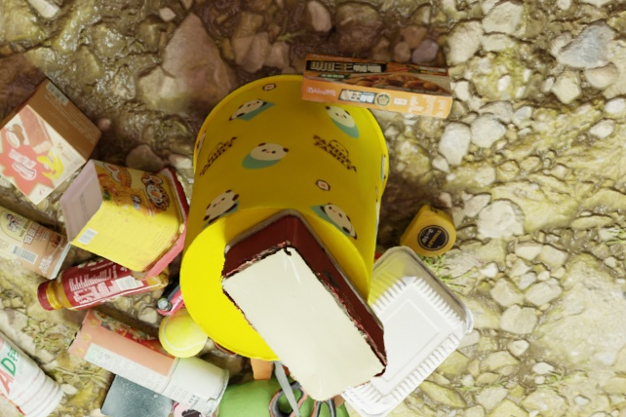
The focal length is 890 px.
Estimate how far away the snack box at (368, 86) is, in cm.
94.6
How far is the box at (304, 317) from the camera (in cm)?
81.4
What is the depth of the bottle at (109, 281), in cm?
116.4
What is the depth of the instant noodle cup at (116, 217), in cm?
104.8
